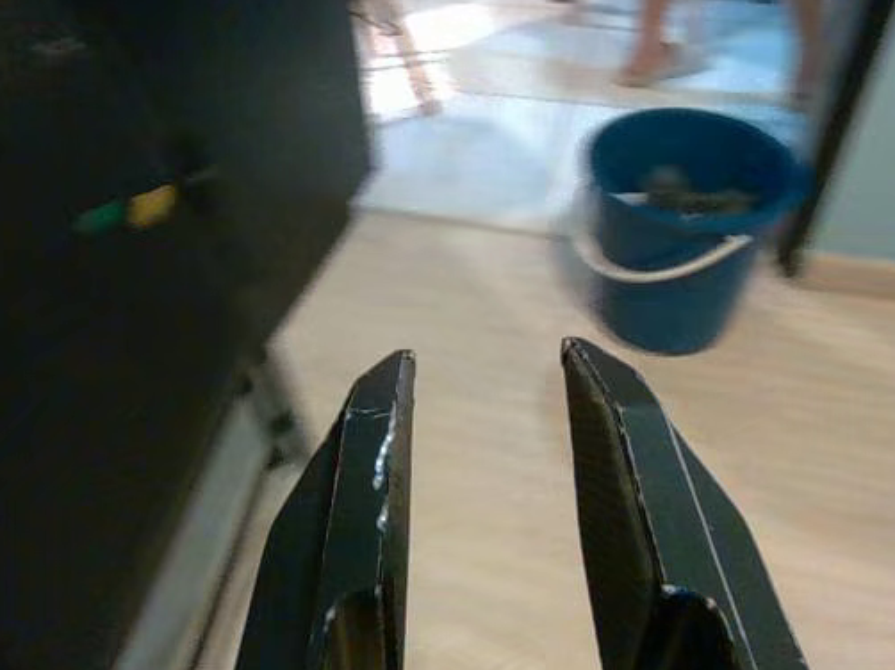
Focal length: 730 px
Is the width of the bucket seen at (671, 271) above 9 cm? Yes.
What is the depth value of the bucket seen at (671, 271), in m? Estimated at 0.89 m.
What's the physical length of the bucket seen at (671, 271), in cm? Looks like 33 cm.
